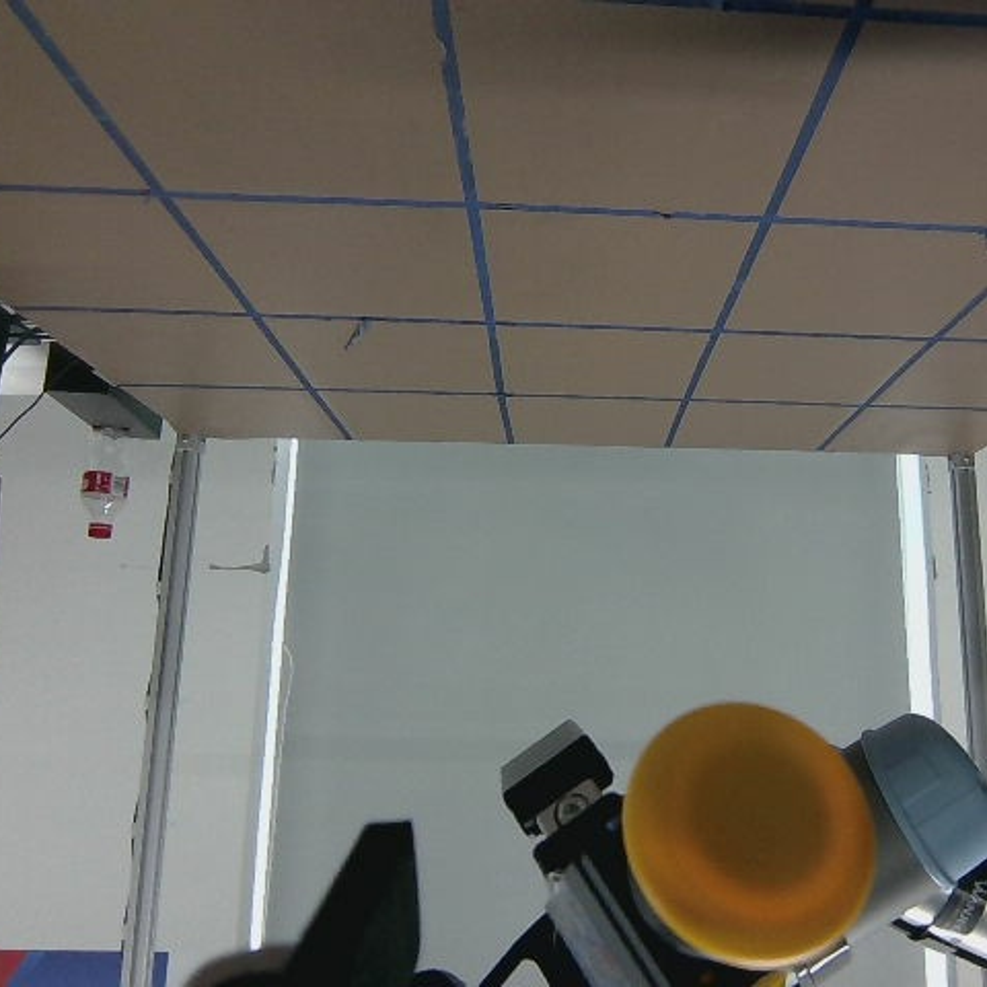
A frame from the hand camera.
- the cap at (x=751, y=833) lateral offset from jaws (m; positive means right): +0.011
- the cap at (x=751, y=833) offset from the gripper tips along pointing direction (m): 0.018
